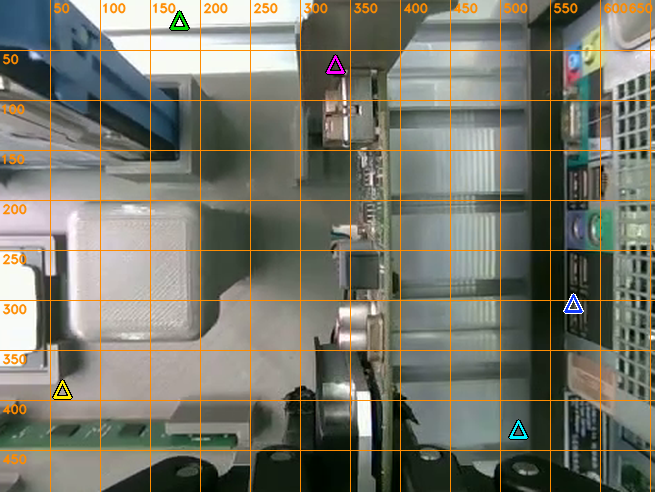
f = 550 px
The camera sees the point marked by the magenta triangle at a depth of 5 inches.
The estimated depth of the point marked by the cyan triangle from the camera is 10 inches.
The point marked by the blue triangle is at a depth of 9 inches.
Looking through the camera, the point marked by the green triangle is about 10 inches away.
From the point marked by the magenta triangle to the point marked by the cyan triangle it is 8 inches.
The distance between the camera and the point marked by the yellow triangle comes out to 10 inches.
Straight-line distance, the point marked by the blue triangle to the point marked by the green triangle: 9 inches.
